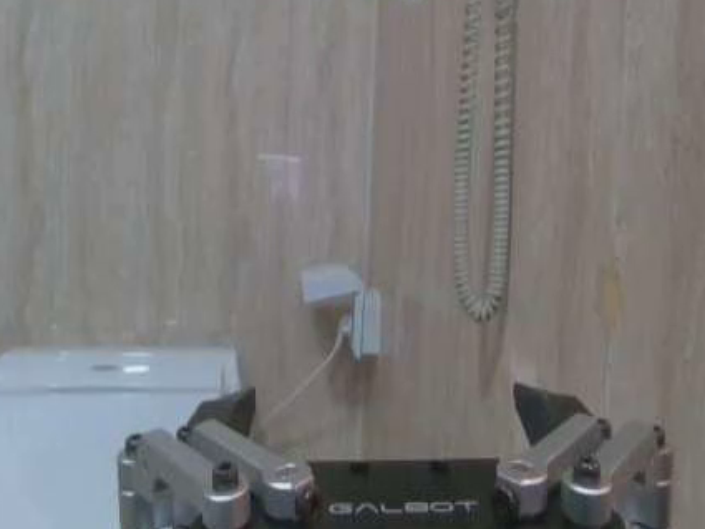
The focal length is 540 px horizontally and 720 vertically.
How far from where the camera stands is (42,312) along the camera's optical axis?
1.021 meters

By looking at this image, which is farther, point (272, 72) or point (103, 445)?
point (272, 72)

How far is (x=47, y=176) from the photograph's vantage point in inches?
39.91

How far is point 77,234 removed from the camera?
1026mm

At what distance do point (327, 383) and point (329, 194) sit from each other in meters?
0.286

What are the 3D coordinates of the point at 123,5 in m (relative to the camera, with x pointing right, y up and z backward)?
(-0.434, 0.369, -1.020)

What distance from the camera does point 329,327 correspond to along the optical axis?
3.621 feet

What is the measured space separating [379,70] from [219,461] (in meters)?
0.979

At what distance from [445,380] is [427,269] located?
0.127 meters

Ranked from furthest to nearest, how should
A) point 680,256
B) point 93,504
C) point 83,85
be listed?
point 83,85
point 93,504
point 680,256

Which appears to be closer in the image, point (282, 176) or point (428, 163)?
point (428, 163)

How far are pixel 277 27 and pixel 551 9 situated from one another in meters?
0.738

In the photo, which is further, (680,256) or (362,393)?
(362,393)

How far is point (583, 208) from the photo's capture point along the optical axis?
1.227 ft

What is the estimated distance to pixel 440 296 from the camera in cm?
65.5

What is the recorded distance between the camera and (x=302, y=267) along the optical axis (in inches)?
43.03

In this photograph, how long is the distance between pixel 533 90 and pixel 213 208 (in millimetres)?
745

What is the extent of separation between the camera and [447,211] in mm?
643

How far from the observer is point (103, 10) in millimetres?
1016

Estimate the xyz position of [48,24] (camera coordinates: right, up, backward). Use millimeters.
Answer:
(-564, 336, -1002)

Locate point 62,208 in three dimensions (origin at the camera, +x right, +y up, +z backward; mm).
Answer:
(-544, 80, -1020)

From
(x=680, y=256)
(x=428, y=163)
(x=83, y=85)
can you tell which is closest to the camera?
(x=680, y=256)

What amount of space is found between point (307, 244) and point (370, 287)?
14.9 cm
